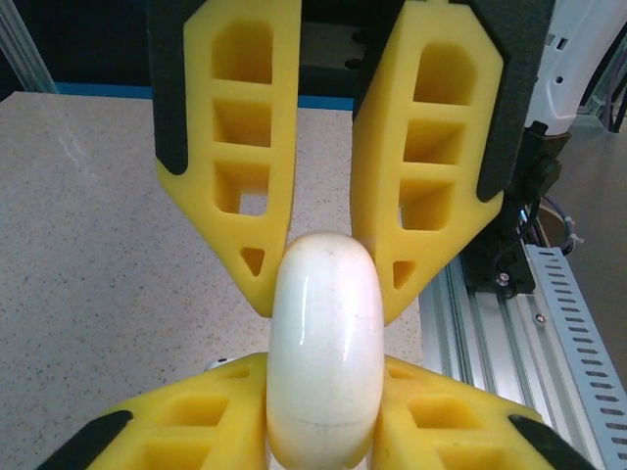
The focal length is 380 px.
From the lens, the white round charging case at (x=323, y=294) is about 64mm away.
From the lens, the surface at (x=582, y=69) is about 300mm away.
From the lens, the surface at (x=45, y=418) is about 310mm away.
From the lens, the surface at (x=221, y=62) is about 69mm away.
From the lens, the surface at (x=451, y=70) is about 71mm away.
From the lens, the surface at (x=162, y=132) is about 68mm away.
